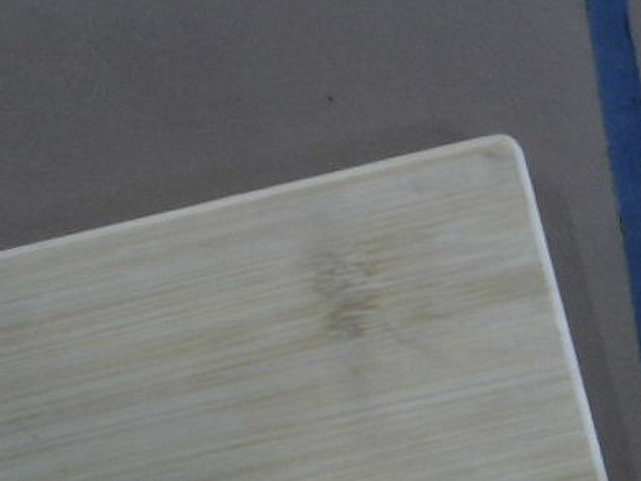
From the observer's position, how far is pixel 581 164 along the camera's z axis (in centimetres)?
17.7

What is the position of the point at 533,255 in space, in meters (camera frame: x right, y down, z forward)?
(0.045, 0.003, 0.162)

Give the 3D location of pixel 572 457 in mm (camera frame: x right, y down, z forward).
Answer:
(52, 45, 159)

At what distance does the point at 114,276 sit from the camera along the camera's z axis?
16.1 centimetres

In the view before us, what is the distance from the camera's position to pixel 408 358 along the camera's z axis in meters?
0.16

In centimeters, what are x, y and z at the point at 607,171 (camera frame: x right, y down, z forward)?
(6.6, -1.6, 17.7)

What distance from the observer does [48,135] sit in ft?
0.58

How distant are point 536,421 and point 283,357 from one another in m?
0.05

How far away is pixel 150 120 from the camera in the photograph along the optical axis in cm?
17.7

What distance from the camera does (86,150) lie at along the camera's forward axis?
176mm

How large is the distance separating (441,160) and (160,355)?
2.85 inches

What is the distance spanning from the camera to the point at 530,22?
18.0cm

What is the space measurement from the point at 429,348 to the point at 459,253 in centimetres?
2.1

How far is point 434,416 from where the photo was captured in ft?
0.52

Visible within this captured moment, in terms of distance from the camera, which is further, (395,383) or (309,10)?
(309,10)

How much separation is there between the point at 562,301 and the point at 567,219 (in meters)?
0.02

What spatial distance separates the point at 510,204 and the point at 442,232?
15 mm

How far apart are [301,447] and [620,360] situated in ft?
0.25

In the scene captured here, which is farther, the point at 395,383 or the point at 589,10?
the point at 589,10

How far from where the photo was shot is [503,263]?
0.16 metres
